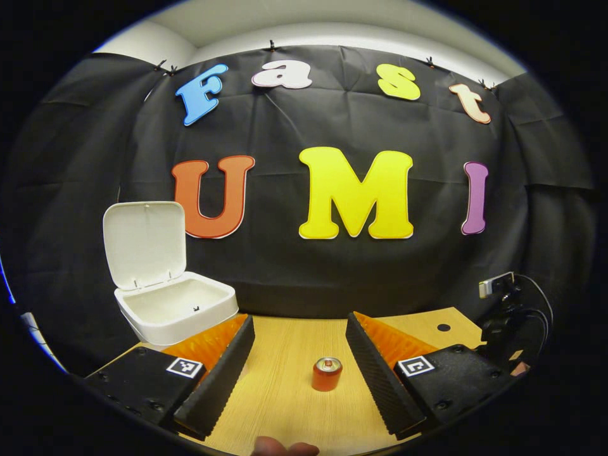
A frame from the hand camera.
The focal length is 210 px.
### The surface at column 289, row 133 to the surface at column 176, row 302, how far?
634 mm.

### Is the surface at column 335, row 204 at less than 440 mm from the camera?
No.

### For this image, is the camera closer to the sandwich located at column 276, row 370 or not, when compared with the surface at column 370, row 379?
No sandwich in view, so I can't say.

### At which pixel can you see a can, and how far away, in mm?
column 326, row 373, 313 mm

